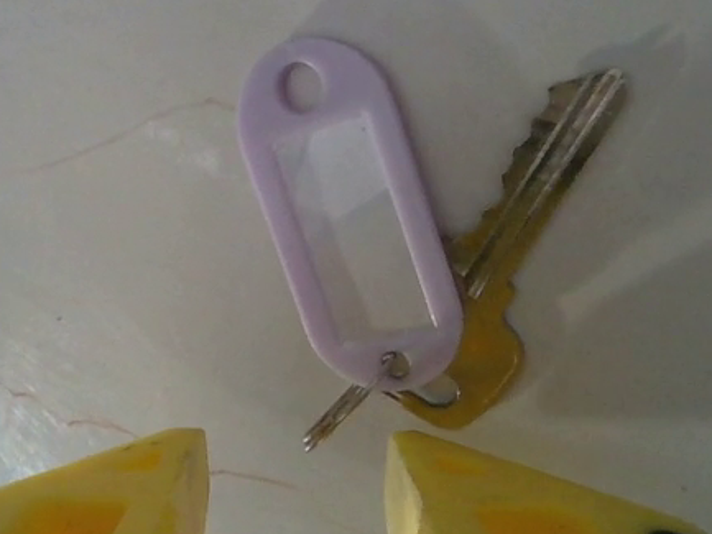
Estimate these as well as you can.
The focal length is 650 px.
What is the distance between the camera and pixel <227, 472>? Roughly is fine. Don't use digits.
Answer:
one hundred fifteen millimetres
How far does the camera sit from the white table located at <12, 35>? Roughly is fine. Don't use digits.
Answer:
ninety-four millimetres
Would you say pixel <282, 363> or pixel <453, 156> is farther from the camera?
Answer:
pixel <282, 363>
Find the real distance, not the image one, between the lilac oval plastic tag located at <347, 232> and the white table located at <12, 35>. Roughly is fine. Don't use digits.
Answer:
sixty-one millimetres
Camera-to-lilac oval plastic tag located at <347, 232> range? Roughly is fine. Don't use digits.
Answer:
ninety millimetres
